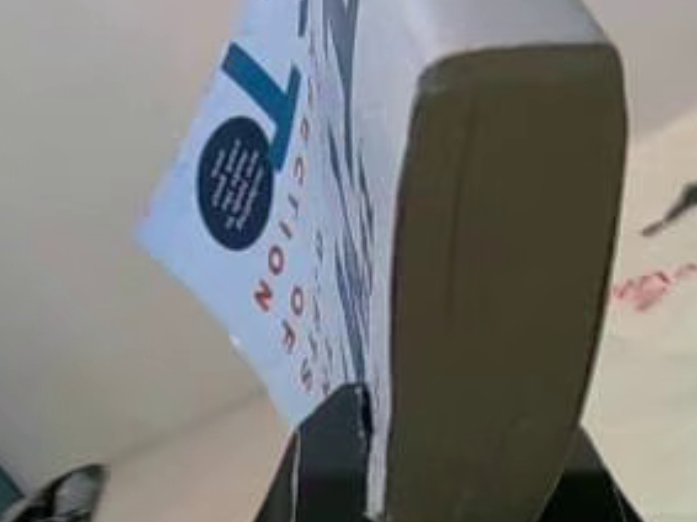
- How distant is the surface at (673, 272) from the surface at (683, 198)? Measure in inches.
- 5.5 inches
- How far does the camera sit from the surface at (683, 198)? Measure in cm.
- 73.8 centimeters
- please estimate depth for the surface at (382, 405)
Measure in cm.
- 7.2 centimeters
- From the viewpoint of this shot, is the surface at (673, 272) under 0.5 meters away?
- No
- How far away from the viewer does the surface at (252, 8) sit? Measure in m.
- 0.218 meters
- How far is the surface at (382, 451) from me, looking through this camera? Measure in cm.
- 7.2 centimeters
